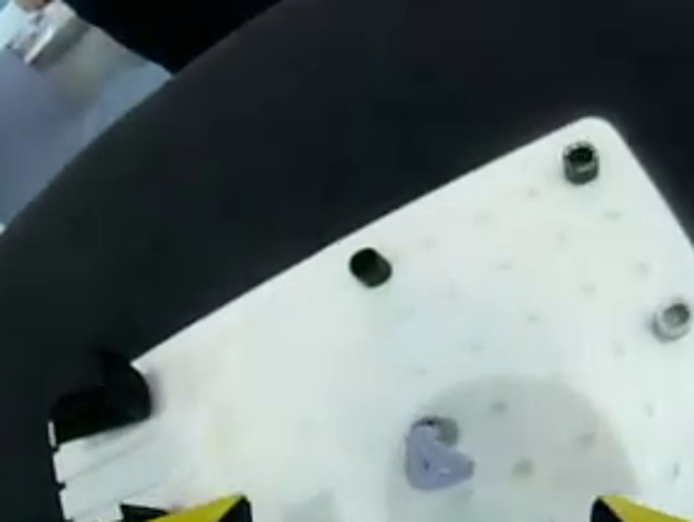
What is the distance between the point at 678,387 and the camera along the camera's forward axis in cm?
12.2

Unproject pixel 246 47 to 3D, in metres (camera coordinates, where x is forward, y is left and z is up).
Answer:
(0.281, 0.063, 0.125)

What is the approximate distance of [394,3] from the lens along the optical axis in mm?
241

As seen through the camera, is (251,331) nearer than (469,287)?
No

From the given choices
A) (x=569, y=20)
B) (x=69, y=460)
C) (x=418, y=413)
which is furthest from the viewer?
(x=69, y=460)

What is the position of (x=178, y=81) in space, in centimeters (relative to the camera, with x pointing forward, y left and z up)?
(30.1, 11.0, 11.4)

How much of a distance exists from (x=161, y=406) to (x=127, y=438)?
0.087 feet

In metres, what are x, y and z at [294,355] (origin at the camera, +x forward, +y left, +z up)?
(0.183, 0.019, -0.034)

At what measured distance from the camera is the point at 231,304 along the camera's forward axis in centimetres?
20.6

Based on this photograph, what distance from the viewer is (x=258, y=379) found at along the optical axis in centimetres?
18.7

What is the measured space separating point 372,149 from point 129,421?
15.3cm

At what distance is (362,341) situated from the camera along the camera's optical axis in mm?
173

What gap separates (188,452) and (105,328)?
0.300ft

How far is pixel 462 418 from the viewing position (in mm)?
148

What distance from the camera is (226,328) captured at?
20.2cm

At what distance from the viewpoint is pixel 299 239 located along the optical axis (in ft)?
0.68

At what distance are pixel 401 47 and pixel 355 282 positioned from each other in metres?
0.12

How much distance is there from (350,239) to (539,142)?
7.8 centimetres

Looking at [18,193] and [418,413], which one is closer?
[418,413]

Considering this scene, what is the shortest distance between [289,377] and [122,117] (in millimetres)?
238

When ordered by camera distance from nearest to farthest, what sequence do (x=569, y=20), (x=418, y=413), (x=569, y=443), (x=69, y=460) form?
(x=569, y=443)
(x=418, y=413)
(x=569, y=20)
(x=69, y=460)

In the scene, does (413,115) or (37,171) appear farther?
(37,171)

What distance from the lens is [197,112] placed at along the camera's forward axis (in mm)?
275
